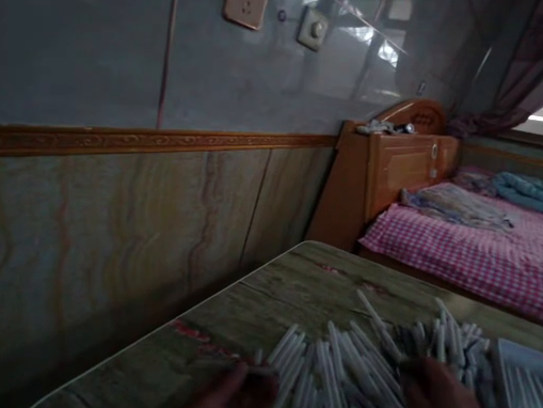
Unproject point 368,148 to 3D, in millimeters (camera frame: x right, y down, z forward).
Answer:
(301, -227, 1002)

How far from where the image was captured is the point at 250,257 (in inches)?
40.56

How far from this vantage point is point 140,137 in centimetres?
55.4

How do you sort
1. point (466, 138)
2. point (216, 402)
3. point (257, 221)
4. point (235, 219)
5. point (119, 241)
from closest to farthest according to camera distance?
point (216, 402)
point (119, 241)
point (235, 219)
point (257, 221)
point (466, 138)

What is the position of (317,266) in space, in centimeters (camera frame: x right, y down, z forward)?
(10.7, 18.9, 77.3)

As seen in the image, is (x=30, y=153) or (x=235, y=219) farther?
(x=235, y=219)

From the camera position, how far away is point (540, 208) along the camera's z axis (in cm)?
171.1

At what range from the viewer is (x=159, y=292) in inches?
32.12

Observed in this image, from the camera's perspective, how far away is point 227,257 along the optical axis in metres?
0.946

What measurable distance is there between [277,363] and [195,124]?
1.720ft

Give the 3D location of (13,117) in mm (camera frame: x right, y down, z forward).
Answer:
(-301, -136, 422)

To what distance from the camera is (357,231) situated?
1111 millimetres

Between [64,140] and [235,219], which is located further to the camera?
[235,219]

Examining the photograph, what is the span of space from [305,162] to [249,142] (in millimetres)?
303

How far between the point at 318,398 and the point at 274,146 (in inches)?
25.64

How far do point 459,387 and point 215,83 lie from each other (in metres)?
0.665

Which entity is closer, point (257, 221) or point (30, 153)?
point (30, 153)

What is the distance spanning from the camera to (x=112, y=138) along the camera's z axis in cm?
52.3

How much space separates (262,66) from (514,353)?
2.717ft

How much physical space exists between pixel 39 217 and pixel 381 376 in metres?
0.568

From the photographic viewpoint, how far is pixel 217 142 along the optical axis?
681 millimetres

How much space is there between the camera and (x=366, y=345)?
0.533 m

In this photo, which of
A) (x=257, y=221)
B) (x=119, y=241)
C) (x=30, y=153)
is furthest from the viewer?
(x=257, y=221)
